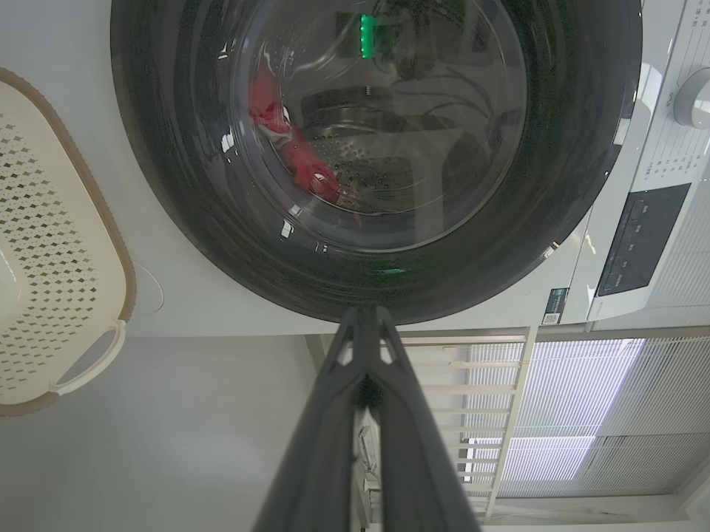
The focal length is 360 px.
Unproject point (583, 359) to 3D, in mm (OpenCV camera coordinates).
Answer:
(973, 401, 1510)

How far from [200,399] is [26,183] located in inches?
23.21

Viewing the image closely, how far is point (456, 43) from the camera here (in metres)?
0.360

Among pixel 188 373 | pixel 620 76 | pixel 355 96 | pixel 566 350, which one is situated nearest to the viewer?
pixel 620 76

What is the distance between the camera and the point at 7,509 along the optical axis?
0.411 m

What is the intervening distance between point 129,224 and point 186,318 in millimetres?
163

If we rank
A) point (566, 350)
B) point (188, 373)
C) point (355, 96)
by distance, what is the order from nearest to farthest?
point (355, 96), point (188, 373), point (566, 350)

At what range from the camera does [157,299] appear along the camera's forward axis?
0.533 m

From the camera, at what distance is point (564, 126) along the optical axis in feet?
1.082

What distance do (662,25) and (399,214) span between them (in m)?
0.314

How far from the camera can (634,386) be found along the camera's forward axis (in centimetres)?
158.4

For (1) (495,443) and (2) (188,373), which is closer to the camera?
(2) (188,373)

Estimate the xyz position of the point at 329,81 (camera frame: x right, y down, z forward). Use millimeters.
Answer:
(-31, -220, 424)

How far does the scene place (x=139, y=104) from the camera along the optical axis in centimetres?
34.2

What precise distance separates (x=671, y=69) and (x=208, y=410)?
993 millimetres

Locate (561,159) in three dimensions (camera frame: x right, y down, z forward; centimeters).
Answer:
(20.3, -10.4, 34.4)

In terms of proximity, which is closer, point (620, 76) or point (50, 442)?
point (620, 76)

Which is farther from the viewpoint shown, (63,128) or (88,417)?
(88,417)

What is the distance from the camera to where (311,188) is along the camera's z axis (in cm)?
49.1

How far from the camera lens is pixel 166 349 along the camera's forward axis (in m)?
0.724

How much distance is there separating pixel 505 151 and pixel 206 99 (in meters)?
0.309

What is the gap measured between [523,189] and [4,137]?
0.549 m

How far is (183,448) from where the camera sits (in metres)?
0.753
